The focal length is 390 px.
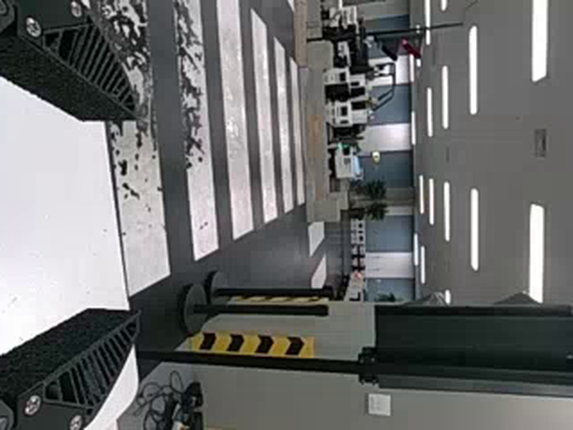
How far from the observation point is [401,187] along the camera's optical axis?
13563 mm

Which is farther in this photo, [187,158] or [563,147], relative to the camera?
[563,147]

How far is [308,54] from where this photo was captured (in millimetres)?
6340

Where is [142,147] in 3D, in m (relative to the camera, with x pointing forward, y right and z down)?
(2.027, -0.760, -0.355)

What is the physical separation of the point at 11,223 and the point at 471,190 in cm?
659.2

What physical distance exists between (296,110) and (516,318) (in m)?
5.118

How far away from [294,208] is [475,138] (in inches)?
115.39

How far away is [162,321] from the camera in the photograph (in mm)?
2163

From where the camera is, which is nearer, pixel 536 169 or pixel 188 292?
pixel 188 292

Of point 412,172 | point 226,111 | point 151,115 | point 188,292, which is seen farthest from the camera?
point 412,172

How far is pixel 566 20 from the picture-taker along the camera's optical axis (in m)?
3.091

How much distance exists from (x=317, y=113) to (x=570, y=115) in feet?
15.102

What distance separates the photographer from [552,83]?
10.977ft

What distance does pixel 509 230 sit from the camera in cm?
449.0

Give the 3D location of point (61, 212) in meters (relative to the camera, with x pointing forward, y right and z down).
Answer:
(0.549, -0.323, -0.004)

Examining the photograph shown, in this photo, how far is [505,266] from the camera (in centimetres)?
465.1

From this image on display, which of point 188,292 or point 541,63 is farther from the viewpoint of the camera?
point 541,63

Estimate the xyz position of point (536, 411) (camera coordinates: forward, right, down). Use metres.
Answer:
(2.068, 1.317, 1.036)

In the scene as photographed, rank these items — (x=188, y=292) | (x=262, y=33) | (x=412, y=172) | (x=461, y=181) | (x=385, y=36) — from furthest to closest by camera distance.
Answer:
(x=412, y=172) > (x=461, y=181) > (x=385, y=36) > (x=262, y=33) > (x=188, y=292)

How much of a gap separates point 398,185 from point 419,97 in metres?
3.109

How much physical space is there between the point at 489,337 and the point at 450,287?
23.575 ft

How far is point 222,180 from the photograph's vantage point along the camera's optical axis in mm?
3101

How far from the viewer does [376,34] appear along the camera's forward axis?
606.4cm
